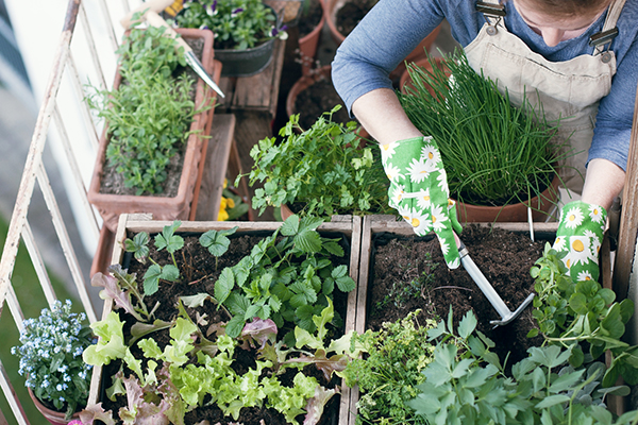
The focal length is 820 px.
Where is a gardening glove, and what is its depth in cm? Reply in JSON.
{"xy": [422, 191], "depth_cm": 124.5}
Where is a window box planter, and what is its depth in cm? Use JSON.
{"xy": [188, 156], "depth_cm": 160.8}
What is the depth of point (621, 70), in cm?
129.8
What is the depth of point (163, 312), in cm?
129.8
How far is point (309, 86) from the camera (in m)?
2.212
